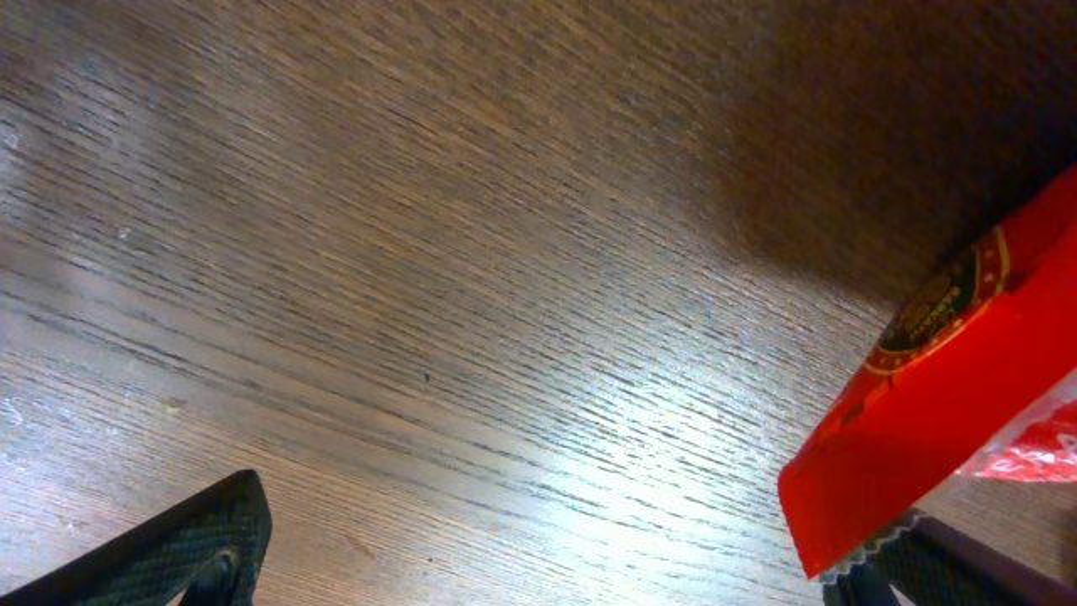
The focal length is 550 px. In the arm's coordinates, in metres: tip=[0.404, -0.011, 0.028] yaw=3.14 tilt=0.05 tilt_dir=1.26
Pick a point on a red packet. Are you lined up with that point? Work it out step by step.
Red packet: at (954, 403)
Where the gripper would land: (539, 369)
Gap right in the picture ≈ 0.056 m
Gap up in the picture ≈ 0.030 m (as if seen from straight overhead; perspective puts the point's pixel below the landing spot)
Picture right, in the arm's axes = (cos(yaw), sin(yaw)) = (cos(3.14), sin(3.14)) = (-1.000, 0.002)
Picture up, in the arm's axes = (-sin(yaw), cos(yaw)) = (-0.002, -1.000)
Move = gap right × picture right + gap up × picture up = 0.056 × (-1.000, 0.002) + 0.030 × (-0.002, -1.000) = (-0.056, -0.030) m
Target = tip + move = (0.404, -0.011) + (-0.056, -0.030) = (0.348, -0.041) m
Length of the move = √((-0.056)² + (-0.030)²) = 0.064 m
Lined up (within 0.02 m)? 0.064 ≥ 0.02, so no
